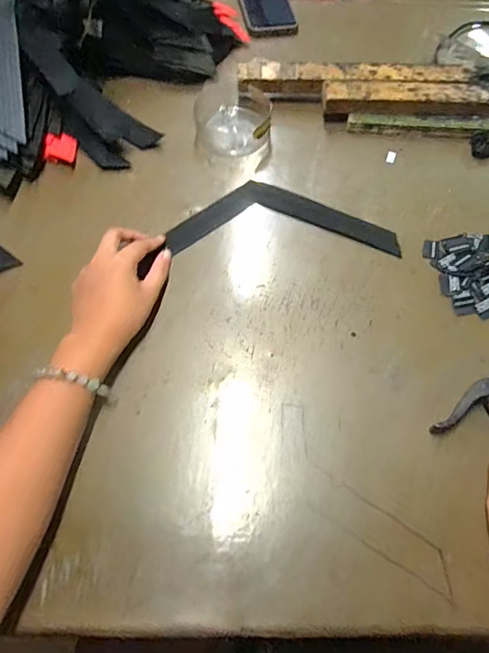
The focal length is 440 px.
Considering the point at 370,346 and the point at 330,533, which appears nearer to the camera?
the point at 330,533

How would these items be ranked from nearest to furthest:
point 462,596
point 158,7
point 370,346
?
1. point 462,596
2. point 370,346
3. point 158,7

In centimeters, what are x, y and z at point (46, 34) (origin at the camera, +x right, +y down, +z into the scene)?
(-22.9, -34.0, 50.1)

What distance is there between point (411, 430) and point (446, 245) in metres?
0.22

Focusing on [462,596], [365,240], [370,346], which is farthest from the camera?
[365,240]

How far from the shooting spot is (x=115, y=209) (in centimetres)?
51.6

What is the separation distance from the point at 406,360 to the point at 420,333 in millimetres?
36

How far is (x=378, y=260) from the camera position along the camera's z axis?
0.48m

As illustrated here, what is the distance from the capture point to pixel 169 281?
0.47 metres

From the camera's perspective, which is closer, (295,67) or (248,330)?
(248,330)

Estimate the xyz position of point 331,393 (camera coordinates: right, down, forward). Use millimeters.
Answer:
(84, 62, 423)

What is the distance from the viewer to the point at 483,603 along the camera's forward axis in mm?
351

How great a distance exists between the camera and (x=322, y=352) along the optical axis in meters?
0.44

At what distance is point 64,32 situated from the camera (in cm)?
51.3

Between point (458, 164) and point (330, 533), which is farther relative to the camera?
point (458, 164)

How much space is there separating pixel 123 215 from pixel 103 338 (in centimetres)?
17.0

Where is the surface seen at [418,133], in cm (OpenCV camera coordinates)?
(23.6, -26.0, 55.3)

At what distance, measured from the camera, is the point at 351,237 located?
494 millimetres

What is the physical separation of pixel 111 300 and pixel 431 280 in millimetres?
332

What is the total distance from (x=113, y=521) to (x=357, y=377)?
0.24 meters

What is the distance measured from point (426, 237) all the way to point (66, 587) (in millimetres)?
473

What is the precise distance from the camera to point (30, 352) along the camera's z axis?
0.46 meters

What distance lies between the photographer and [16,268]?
0.49 metres
